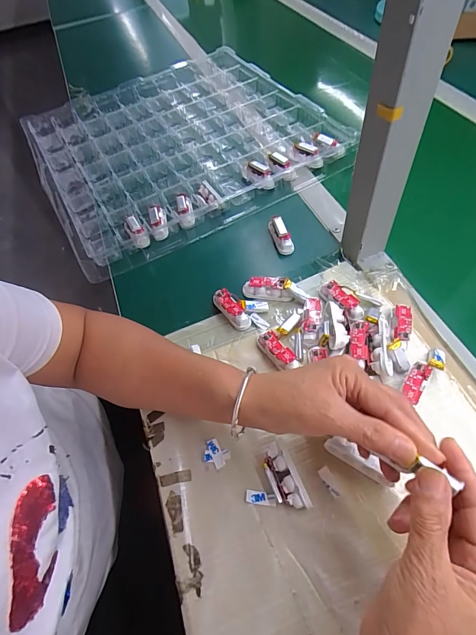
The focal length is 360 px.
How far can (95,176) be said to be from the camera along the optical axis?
0.63m

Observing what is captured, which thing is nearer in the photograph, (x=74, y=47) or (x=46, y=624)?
(x=46, y=624)

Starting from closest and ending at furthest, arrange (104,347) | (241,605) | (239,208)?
(241,605) → (104,347) → (239,208)

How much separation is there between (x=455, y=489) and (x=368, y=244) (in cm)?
28.3

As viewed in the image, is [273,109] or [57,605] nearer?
[57,605]

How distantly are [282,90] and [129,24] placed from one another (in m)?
1.04

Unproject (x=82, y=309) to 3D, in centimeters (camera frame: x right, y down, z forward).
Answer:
(-16.0, -0.8, 37.0)

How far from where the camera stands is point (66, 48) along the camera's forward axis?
114.0 cm

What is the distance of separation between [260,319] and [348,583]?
25.8 centimetres

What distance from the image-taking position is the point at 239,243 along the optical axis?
1.675 ft

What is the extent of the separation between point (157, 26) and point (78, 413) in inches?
51.10

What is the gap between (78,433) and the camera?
43.6 cm

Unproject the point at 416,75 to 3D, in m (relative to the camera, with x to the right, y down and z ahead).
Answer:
(0.143, -0.194, 0.288)

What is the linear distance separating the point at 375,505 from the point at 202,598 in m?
0.16

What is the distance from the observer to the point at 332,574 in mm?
282

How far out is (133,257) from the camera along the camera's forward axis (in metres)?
0.50

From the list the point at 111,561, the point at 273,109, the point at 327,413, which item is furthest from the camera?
the point at 273,109

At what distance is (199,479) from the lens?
0.33m

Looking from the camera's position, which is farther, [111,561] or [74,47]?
[74,47]

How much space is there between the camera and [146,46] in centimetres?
130.3

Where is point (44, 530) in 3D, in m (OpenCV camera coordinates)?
(-0.142, 0.156, 0.263)

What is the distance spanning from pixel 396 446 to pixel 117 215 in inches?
19.10

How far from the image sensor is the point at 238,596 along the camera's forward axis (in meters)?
0.28
